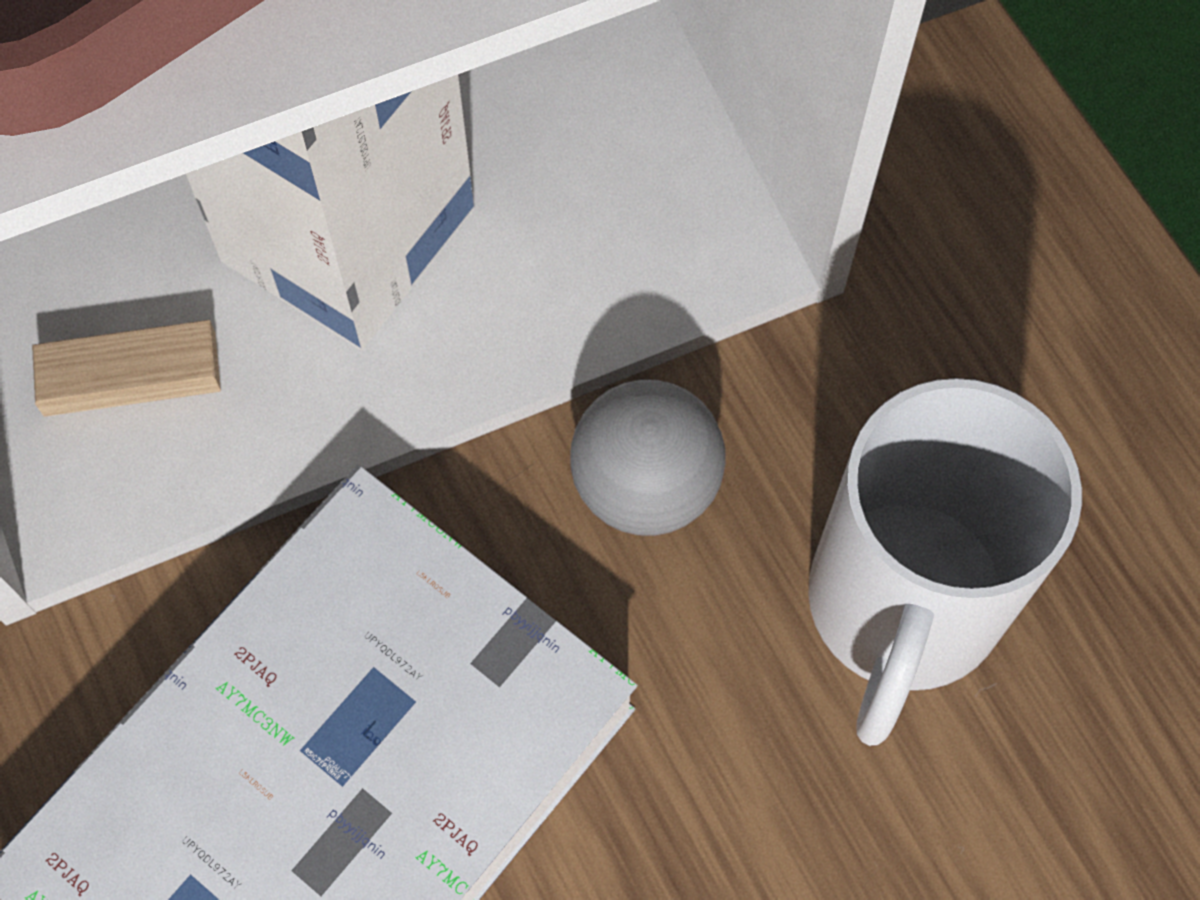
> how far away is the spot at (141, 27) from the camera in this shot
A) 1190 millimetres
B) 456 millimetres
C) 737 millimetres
B)
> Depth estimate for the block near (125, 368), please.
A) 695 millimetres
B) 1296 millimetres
A)
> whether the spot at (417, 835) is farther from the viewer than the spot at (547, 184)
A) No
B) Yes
A)
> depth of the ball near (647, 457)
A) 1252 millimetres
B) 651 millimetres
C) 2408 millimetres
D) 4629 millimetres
B)
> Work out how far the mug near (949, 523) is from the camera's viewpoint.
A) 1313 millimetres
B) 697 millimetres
B)
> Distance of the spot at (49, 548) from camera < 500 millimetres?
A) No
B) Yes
A)
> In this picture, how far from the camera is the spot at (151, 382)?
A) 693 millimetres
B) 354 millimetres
A)
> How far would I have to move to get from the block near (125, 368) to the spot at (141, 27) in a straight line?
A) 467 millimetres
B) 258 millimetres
B)
